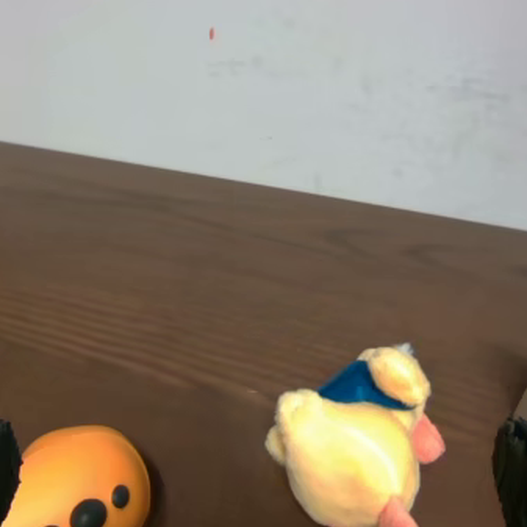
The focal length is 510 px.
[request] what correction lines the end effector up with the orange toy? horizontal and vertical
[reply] Left 65 millimetres; down 95 millimetres
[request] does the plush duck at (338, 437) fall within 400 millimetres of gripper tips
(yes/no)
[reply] Yes
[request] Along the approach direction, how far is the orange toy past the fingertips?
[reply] 67 millimetres
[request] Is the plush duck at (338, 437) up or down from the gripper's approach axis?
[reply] Down
